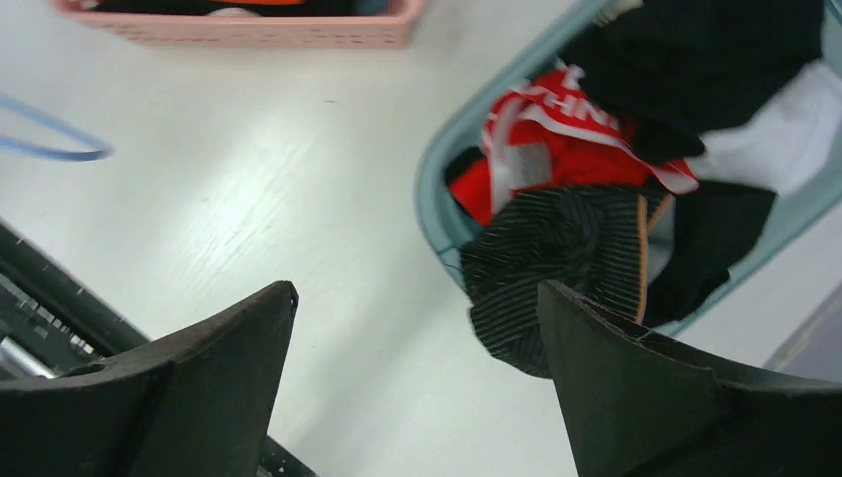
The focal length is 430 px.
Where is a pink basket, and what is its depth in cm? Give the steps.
Pixel: (384, 30)
Edges: (82, 23), (415, 23)
Size in pixels = 415 − 82 = 333 px
True size ≈ 27.7 cm
Depth = focal length × true size ÷ size in pixels = 430 × 27.7 ÷ 333 = 35.8 cm
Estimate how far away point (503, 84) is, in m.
0.338
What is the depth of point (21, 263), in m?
0.443
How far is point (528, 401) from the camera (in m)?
0.439
